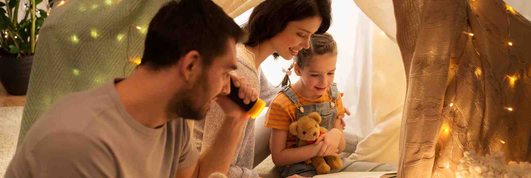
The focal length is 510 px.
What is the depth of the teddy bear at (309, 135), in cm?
177.0
